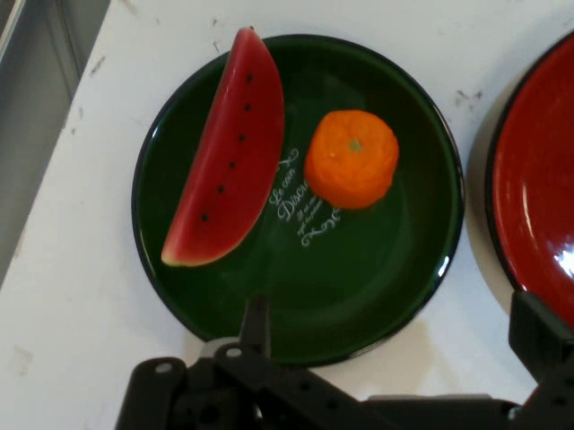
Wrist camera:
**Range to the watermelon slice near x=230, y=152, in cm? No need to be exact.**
Approx. 34 centimeters

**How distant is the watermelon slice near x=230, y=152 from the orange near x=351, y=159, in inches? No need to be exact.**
Approx. 3 inches

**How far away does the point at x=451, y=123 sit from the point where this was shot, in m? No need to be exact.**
Approx. 0.38 meters

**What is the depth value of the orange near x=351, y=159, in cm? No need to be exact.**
Approx. 33 centimeters

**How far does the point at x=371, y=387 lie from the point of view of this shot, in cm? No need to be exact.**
Approx. 36 centimeters

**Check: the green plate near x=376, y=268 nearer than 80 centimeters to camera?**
Yes

